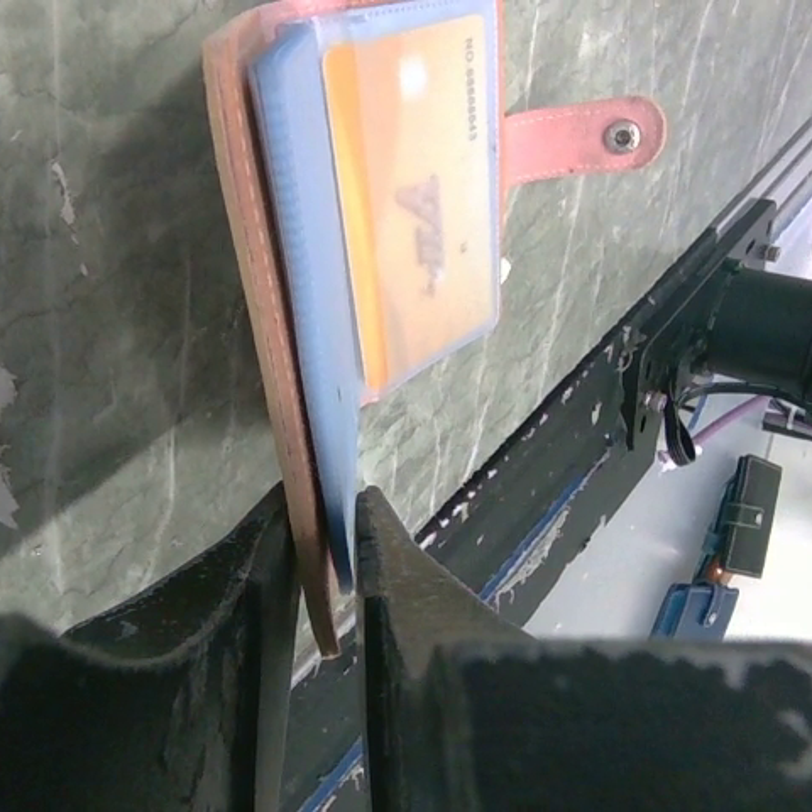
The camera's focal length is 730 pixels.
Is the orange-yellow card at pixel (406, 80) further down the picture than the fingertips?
no
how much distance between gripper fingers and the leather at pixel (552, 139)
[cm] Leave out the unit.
13.7
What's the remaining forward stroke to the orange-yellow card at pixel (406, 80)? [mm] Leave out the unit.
87
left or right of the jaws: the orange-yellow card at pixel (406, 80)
right
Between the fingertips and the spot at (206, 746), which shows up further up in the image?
the fingertips
